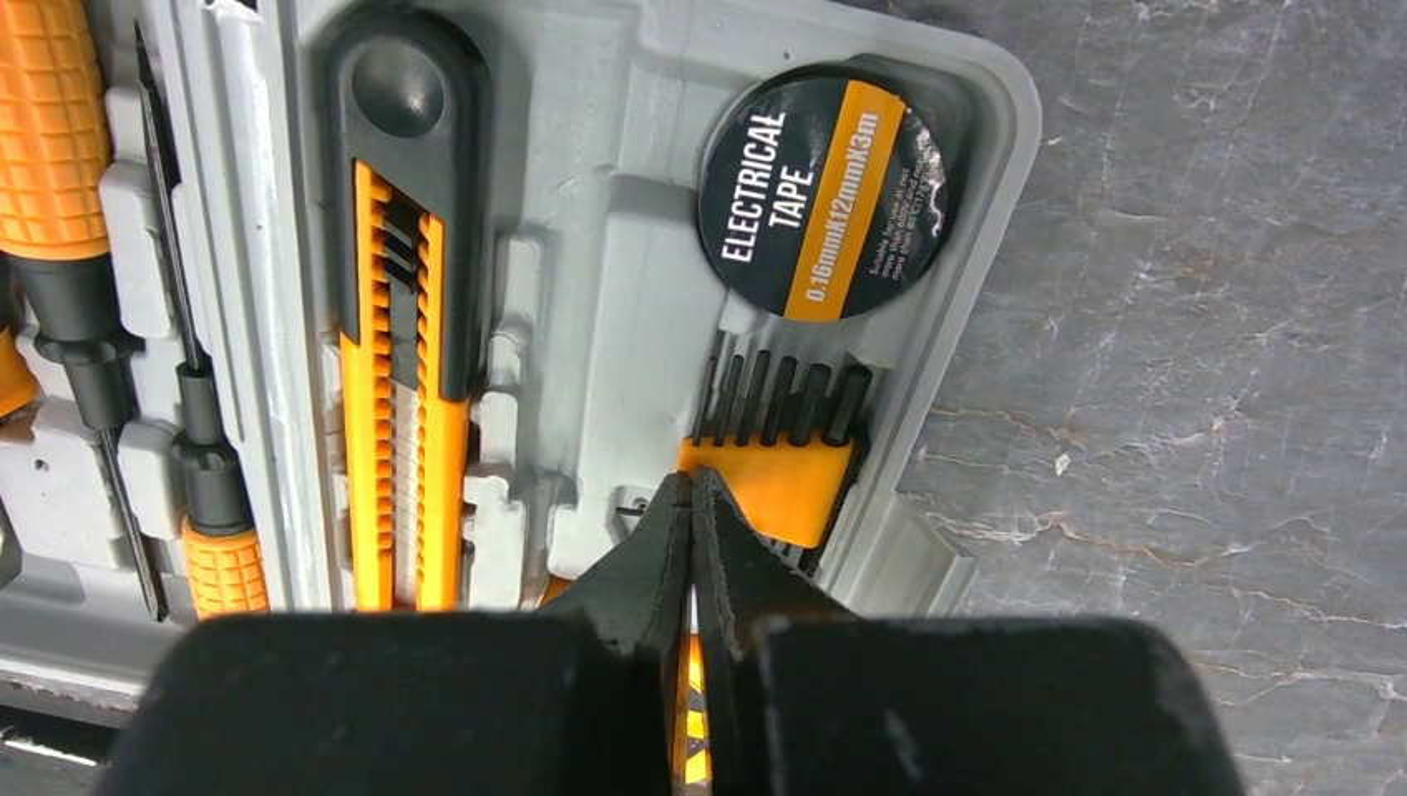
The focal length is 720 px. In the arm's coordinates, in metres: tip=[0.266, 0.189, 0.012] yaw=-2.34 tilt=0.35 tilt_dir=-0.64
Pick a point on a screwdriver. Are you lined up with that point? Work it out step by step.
Screwdriver: at (50, 82)
Going straight down, the gripper lands at: (697, 448)
Gap right in the picture: about -0.106 m
Gap up in the picture: about 0.077 m
Picture right, in the arm's axes = (cos(yaw), sin(yaw)) = (cos(-2.34), sin(-2.34)) = (-0.696, -0.718)
Picture up, in the arm's axes = (-sin(yaw), cos(yaw)) = (0.718, -0.696)
Move = gap right * picture right + gap up * picture up = -0.106 * (-0.696, -0.718) + 0.077 * (0.718, -0.696) = (0.129, 0.023) m
New position = tip + move = (0.266, 0.189) + (0.129, 0.023) = (0.395, 0.212) m
Length of the move = sqrt(0.129^2 + 0.023^2) = 0.131 m
Lined up (within 0.02 m)? 0.131 >= 0.02, so no
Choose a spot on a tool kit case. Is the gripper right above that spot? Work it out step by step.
Tool kit case: at (593, 322)
Going straight down, the gripper lands at: (697, 448)
Gap right in the picture: about -0.019 m
Gap up in the picture: about 0.034 m
Picture right, in the arm's axes = (cos(yaw), sin(yaw)) = (cos(-2.34), sin(-2.34)) = (-0.696, -0.718)
Picture up, in the arm's axes = (-sin(yaw), cos(yaw)) = (0.718, -0.696)
Move = gap right * picture right + gap up * picture up = -0.019 * (-0.696, -0.718) + 0.034 * (0.718, -0.696) = (0.038, -0.010) m
New position = tip + move = (0.266, 0.189) + (0.038, -0.010) = (0.304, 0.179) m
Length of the move = sqrt(0.038^2 + (-0.010)^2) = 0.039 m
Lined up (within 0.02 m)? 0.039 >= 0.02, so no
